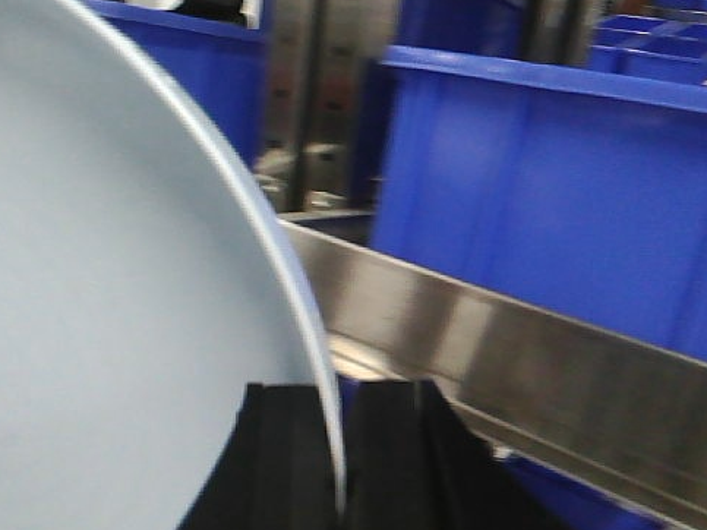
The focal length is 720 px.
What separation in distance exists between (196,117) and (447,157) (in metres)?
0.420

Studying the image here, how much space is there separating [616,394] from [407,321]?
15.3cm

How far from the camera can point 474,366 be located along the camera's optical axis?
0.509m

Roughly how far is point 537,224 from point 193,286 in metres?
0.384

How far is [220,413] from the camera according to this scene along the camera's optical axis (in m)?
0.141

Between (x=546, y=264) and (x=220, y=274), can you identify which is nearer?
(x=220, y=274)

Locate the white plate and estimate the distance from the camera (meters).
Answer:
(44, 318), 0.153 meters

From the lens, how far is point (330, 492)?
9.0 cm

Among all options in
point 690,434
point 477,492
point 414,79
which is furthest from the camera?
point 414,79

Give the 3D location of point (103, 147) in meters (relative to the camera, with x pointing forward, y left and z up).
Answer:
(0.134, 0.047, 0.022)

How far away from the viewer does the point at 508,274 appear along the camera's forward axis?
50.9 centimetres

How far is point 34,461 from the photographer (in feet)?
0.520

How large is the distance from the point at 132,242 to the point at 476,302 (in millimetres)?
393

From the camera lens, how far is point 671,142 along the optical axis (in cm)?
42.8

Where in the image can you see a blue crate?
(570, 186)

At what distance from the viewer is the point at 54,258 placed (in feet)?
0.489

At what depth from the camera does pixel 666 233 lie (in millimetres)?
441

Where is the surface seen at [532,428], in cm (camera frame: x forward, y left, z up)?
(48.2, -11.6, -10.6)
